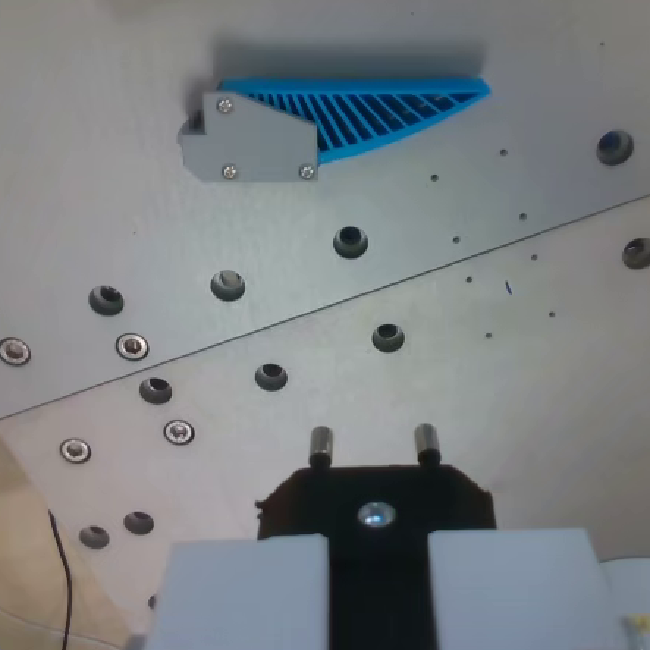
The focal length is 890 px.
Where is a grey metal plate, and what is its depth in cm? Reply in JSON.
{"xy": [38, 101], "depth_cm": 43.3}
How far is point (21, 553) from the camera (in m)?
1.782
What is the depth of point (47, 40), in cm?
42.0
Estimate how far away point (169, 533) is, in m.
0.557
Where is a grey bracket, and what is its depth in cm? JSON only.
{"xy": [244, 140], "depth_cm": 40.2}
